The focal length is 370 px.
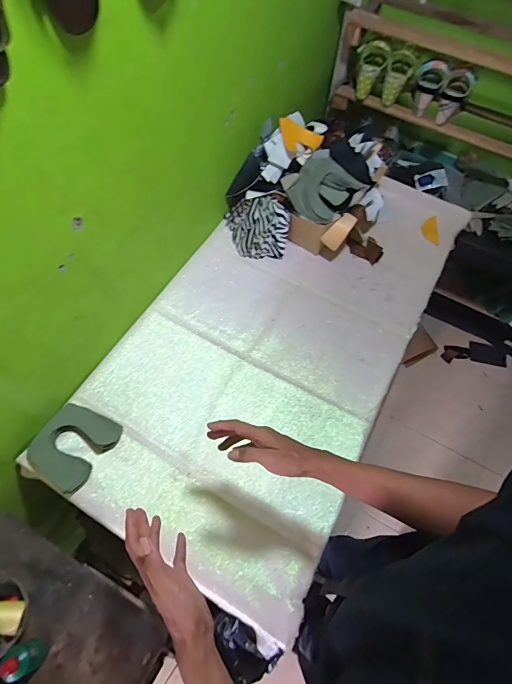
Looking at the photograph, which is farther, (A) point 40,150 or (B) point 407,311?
(B) point 407,311

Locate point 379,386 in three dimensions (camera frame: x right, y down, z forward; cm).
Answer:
(28.4, 10.1, 86.2)

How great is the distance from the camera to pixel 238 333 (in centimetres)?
91.9

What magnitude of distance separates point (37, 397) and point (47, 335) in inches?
5.21

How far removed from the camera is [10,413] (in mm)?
678

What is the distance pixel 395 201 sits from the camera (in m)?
1.18

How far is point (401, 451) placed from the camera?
1.58 metres

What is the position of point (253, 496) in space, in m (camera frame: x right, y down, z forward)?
(-0.006, 0.312, 0.755)

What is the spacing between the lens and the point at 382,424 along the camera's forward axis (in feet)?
5.28

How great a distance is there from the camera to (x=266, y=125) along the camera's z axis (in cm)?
102.1

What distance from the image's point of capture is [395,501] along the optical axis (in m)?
0.48

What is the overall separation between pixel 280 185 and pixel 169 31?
1.521ft

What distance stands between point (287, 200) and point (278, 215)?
0.04m

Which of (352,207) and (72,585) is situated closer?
(72,585)

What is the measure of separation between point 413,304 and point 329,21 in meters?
0.84

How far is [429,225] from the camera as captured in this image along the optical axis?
42.63 inches

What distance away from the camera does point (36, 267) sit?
57.9cm

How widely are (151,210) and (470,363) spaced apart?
158.4cm

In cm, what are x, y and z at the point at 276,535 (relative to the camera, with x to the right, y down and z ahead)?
(3.9, 37.2, 72.1)

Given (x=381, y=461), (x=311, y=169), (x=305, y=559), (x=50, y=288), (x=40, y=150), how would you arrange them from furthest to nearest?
(x=381, y=461), (x=311, y=169), (x=305, y=559), (x=50, y=288), (x=40, y=150)

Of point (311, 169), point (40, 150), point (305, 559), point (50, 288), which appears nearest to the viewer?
point (40, 150)

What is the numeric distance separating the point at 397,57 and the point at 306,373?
3.313 ft

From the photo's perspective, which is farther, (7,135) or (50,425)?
(50,425)
